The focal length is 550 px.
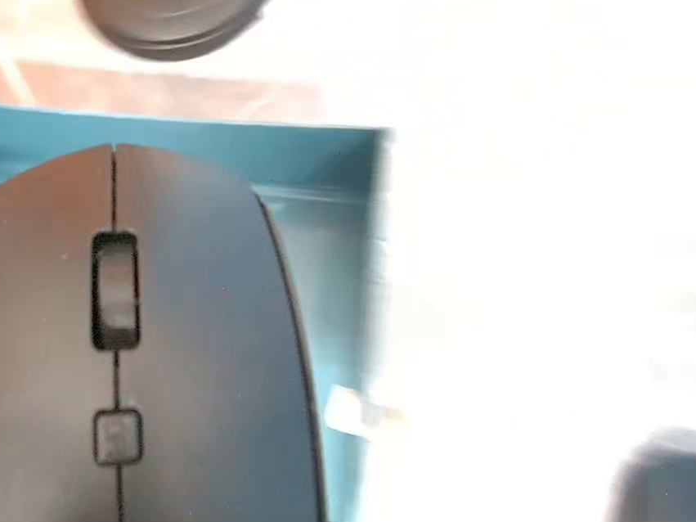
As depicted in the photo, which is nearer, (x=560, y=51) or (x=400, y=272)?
(x=400, y=272)

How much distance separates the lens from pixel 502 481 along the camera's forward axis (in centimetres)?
25.1

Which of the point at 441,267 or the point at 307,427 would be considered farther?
the point at 441,267

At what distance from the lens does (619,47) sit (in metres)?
0.302

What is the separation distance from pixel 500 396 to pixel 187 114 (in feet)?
0.596

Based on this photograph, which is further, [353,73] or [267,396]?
[353,73]

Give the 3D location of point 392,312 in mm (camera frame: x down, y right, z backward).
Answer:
(21, 15, -259)

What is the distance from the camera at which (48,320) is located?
6.9 centimetres

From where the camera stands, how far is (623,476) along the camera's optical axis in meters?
0.259

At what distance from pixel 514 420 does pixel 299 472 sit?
0.192 metres

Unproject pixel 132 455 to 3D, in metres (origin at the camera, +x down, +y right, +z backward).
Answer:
(0.024, -0.028, -0.068)

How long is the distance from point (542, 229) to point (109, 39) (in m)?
0.221

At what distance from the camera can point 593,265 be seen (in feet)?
0.905

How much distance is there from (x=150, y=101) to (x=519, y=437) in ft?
0.707

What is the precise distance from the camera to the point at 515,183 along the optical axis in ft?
0.919

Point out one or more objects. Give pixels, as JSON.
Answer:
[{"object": "open teal drawer", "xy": [249, 136]}]

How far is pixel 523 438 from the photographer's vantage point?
25.6cm

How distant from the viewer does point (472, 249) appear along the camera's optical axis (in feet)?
0.887
